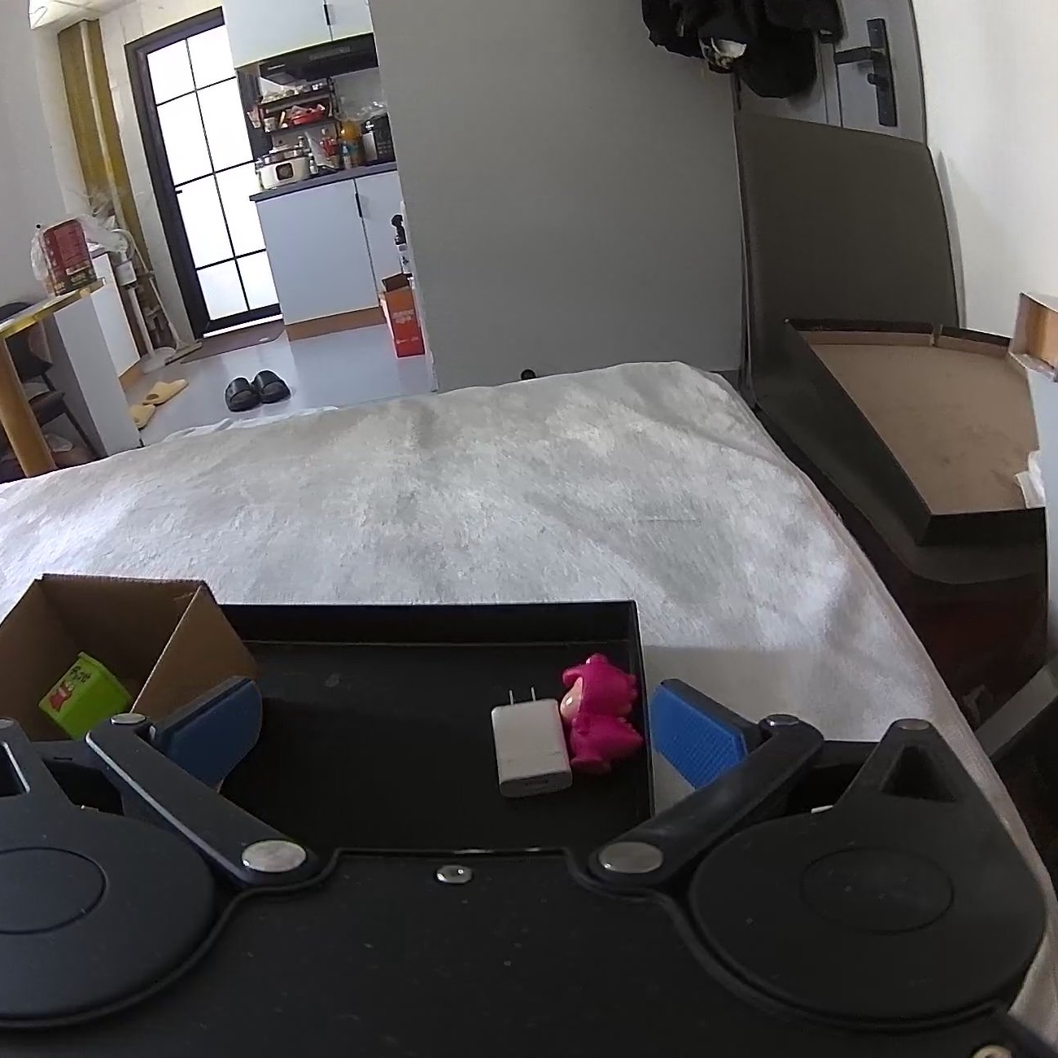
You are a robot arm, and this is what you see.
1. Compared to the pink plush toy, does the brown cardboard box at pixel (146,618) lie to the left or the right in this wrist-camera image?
Left
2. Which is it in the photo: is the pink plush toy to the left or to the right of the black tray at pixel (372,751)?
Right
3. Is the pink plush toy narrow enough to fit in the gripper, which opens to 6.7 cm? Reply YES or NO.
YES
